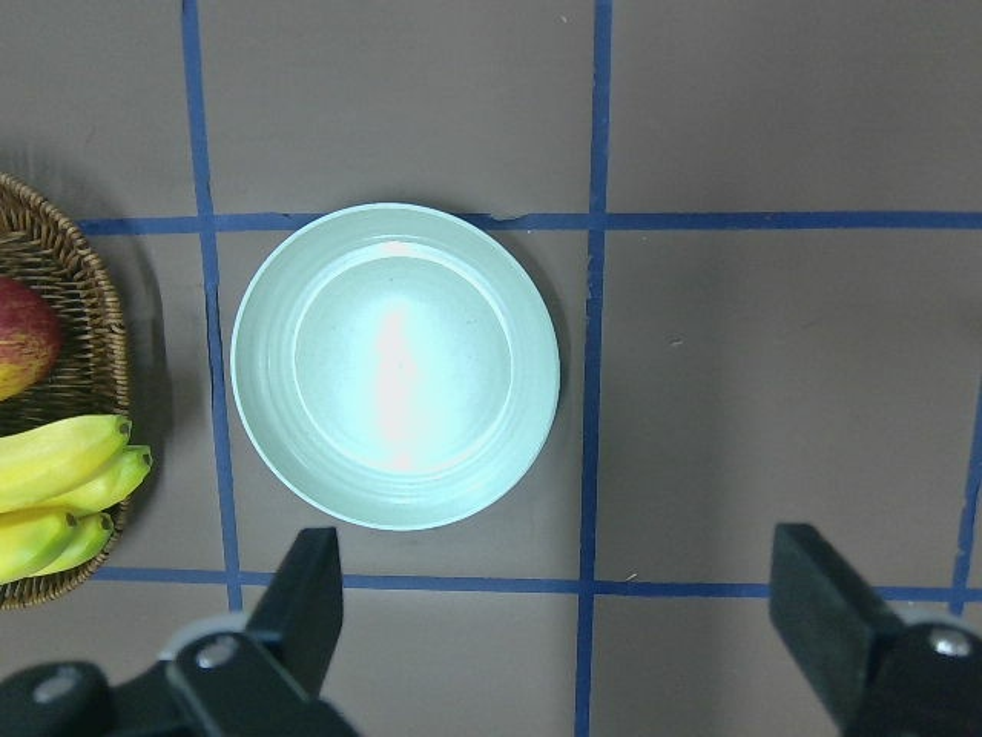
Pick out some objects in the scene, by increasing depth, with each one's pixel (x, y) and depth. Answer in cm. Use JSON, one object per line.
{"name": "yellow banana", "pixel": [49, 459], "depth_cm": 38.2}
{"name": "yellow banana", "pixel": [29, 539], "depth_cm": 39.2}
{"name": "yellow banana", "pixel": [121, 475], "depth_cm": 40.3}
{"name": "yellow banana", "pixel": [91, 533], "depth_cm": 41.6}
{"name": "brown wicker basket", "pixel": [40, 247], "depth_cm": 43.2}
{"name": "light green plate", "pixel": [395, 366], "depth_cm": 44.1}

